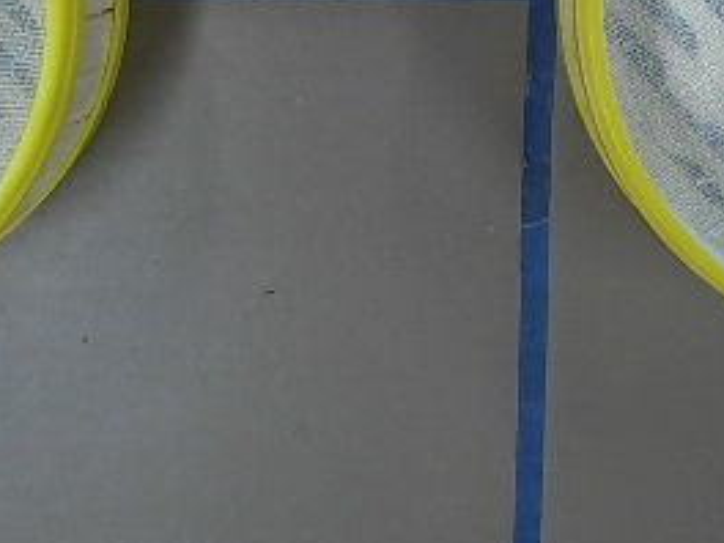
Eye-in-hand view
In this picture, how far from the camera is point <429, 289>, in centimeters? Number only. 45.7
In this picture, how far from the camera is point <640, 305>, in centimeters? Number only. 45.6
In this picture, how far from the camera is point <560, 228>, in centimeters? Number only. 45.0
In this picture, how far from the camera is point <596, 17>, in centimeters? Number only. 38.1
In this picture, how far from the camera is point <560, 382>, in centimeters? Number only. 46.4
In this picture, how far from the camera is point <270, 316>, in centimeters? Number only. 46.3
In this image, is point <171, 292> over 20 centimeters away from the camera? (yes/no) yes
Estimate, in the real 3D scene, the distance from point <640, 305> to point <596, 17>. (Unit: centimeters) Number only. 12.1
